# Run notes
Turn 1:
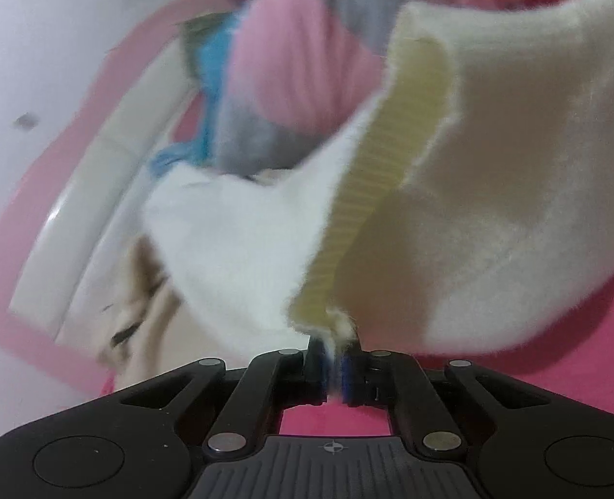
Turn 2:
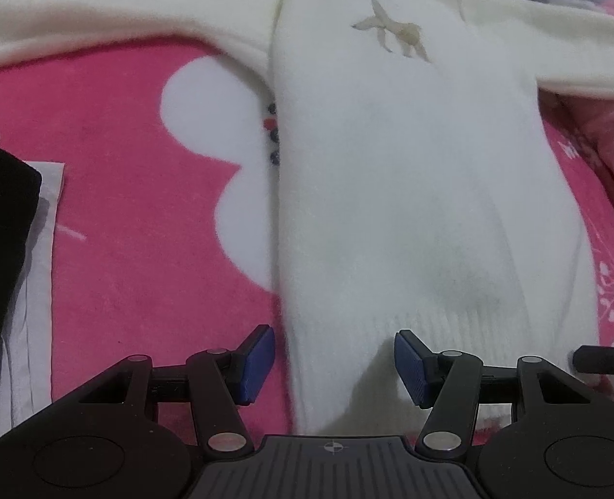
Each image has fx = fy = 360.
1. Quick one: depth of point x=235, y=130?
19.4 cm
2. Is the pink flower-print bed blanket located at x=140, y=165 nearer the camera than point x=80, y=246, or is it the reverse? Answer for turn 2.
point x=80, y=246
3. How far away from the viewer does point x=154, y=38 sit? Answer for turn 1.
106.0 cm
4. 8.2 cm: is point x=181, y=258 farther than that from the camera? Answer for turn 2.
yes
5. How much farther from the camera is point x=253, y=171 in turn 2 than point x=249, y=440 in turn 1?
12.5 cm
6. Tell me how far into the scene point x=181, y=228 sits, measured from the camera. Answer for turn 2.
16.1 cm
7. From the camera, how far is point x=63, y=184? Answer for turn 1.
91.7 cm
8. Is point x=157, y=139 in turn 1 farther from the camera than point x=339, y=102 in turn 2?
yes
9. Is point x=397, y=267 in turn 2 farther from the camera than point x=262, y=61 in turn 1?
no
